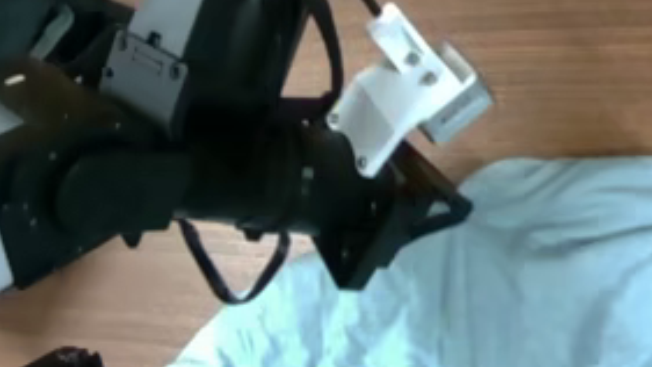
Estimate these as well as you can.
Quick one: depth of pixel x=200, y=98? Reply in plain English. I'd estimate 30.8 centimetres.
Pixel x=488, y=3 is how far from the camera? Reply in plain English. Estimated at 50.7 centimetres.
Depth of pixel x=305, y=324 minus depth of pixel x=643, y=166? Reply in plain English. By about 8.3 centimetres.
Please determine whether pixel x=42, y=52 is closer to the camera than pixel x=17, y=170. No
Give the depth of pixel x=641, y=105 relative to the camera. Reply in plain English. Somewhere near 43.4 centimetres.
